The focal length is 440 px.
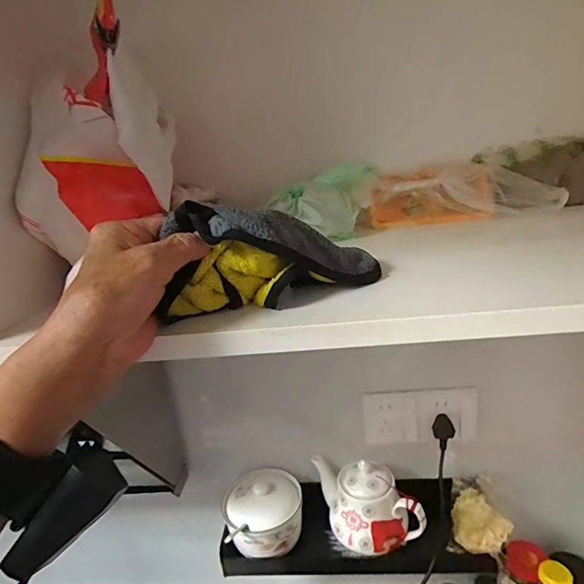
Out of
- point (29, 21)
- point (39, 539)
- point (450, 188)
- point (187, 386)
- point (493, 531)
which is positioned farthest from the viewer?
point (187, 386)

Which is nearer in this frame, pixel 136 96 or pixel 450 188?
pixel 136 96

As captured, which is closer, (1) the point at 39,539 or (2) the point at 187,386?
(1) the point at 39,539

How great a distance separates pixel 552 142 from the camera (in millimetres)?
530

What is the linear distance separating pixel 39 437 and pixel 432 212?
1.503 feet

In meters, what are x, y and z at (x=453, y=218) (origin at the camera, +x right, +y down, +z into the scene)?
(0.193, -0.088, 0.524)

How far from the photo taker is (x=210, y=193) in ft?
1.692

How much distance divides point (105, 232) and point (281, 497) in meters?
0.529

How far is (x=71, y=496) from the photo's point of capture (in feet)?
0.809

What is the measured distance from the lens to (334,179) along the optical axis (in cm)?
49.8

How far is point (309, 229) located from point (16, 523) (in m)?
0.260

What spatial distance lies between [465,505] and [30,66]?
750 millimetres

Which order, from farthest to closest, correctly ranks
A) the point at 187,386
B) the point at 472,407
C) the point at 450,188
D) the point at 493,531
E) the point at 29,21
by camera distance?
the point at 187,386
the point at 472,407
the point at 493,531
the point at 450,188
the point at 29,21

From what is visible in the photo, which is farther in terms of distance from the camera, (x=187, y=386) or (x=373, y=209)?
(x=187, y=386)

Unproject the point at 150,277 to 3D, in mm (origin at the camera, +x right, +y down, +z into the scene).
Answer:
(-83, -9, 254)

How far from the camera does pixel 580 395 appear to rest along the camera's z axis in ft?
2.151

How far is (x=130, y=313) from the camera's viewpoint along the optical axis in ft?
0.825

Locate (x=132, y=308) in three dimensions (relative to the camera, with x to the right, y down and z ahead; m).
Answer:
(-0.092, 0.010, 0.251)

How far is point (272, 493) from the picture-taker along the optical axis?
2.169ft

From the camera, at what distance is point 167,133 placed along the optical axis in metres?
0.434

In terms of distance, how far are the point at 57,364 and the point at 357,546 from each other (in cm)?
54.5

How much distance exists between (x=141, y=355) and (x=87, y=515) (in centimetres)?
9.4

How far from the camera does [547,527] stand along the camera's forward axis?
2.299ft
